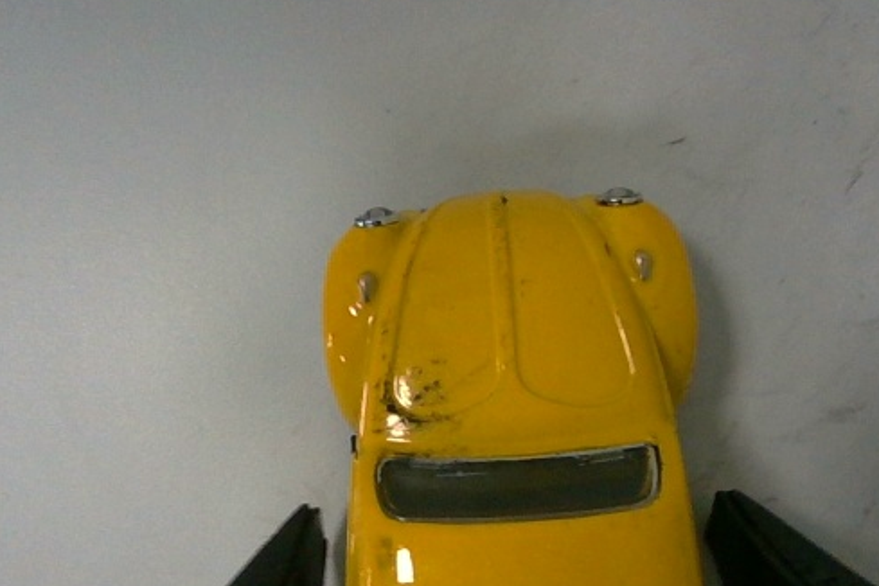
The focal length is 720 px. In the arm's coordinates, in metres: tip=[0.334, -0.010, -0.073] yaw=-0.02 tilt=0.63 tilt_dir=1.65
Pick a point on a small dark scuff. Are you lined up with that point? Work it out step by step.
Small dark scuff: pixel (419, 390)
Spot straight below the gripper: (484, 516)
Gap right in the image: about -0.007 m
Gap up in the image: about 0.017 m
Image right, in the arm's axes = (cos(yaw), sin(yaw)) = (cos(-0.02), sin(-0.02)) = (1.000, -0.020)
Image up, in the arm's axes = (-sin(yaw), cos(yaw)) = (0.020, 1.000)
Move = gap right * image right + gap up * image up = -0.007 * (1.000, -0.020) + 0.017 * (0.020, 1.000) = (-0.007, 0.017) m
Goal = tip + move = (0.334, -0.010) + (-0.007, 0.017) = (0.327, 0.007) m
Distance to move = sqrt((-0.007)^2 + 0.017^2) = 0.018 m
Lined up (within 0.02 m)? 0.018 < 0.02, so yes
